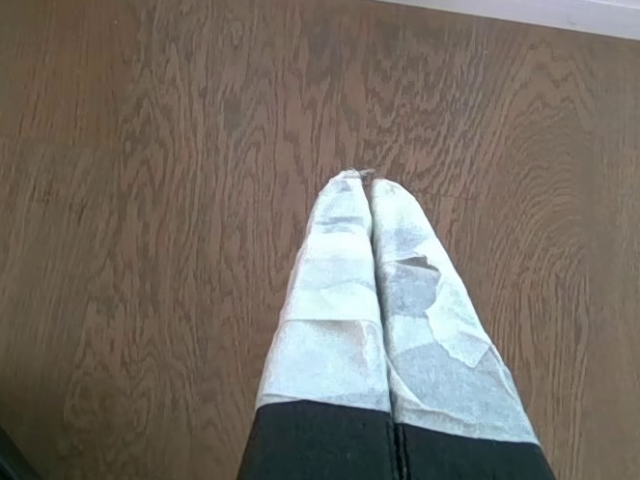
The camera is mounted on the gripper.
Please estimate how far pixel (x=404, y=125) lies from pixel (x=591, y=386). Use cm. 32.9 cm
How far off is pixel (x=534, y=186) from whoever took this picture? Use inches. 26.0 in
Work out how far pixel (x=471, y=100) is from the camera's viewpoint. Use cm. 67.3 cm
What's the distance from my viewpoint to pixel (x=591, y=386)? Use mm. 632 mm
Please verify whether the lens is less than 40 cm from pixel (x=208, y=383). no
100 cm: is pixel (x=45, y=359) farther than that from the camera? no
